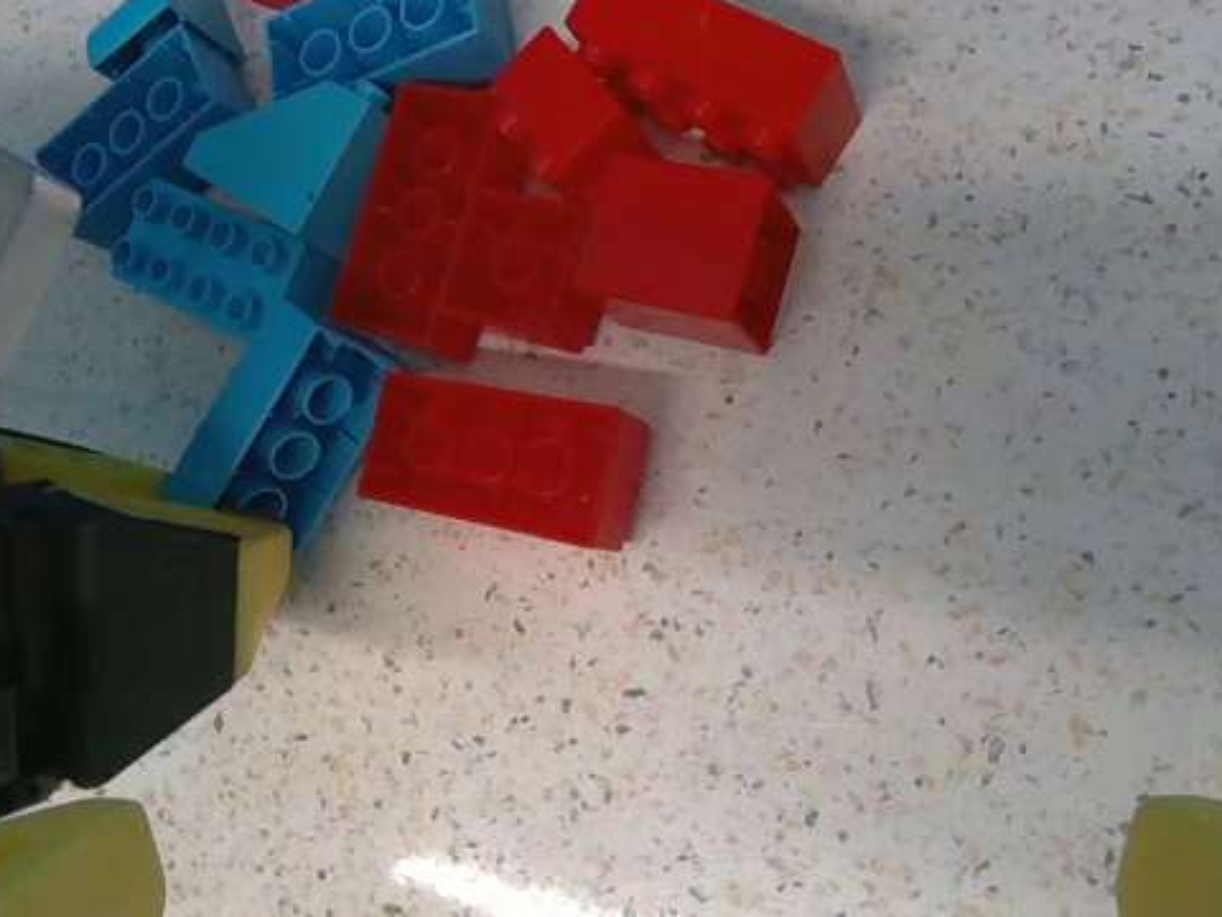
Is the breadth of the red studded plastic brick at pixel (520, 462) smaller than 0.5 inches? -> no
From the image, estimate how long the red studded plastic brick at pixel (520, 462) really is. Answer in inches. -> approx. 2.6 inches
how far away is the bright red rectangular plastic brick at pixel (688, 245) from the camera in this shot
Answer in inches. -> approx. 8.3 inches
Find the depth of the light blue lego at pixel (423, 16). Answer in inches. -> approx. 10.2 inches
